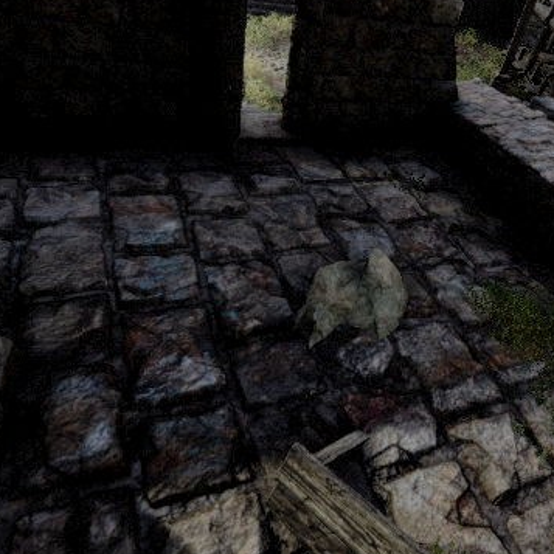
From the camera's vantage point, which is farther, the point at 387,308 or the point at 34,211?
the point at 34,211

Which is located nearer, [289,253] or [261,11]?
[289,253]

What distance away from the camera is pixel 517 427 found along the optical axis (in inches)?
192

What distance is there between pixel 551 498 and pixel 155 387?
393 cm

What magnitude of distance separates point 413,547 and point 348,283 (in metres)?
3.18

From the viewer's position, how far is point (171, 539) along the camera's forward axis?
401 centimetres

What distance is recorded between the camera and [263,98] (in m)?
14.9

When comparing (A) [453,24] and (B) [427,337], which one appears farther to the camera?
(A) [453,24]

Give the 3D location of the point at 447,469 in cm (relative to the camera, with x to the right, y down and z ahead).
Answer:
(165, 185, 453)

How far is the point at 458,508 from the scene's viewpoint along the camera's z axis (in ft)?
14.0

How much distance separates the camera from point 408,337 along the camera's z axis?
226 inches

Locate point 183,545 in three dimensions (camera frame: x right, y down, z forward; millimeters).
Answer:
(-669, 2057, 3981)

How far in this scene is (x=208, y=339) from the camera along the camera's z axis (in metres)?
5.49

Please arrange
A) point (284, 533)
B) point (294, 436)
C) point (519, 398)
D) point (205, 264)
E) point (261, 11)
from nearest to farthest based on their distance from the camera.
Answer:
point (284, 533) → point (294, 436) → point (519, 398) → point (205, 264) → point (261, 11)

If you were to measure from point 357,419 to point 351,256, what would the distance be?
8.47ft

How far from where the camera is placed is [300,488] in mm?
4050

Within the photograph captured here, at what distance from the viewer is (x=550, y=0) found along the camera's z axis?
780 inches

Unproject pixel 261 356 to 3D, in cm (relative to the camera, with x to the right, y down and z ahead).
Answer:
(-12, 85, 537)

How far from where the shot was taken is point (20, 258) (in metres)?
6.15

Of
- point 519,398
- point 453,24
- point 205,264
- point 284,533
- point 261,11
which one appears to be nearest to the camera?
point 284,533

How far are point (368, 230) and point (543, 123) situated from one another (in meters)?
3.84

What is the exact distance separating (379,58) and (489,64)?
1453cm

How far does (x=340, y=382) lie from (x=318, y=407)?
1.30ft
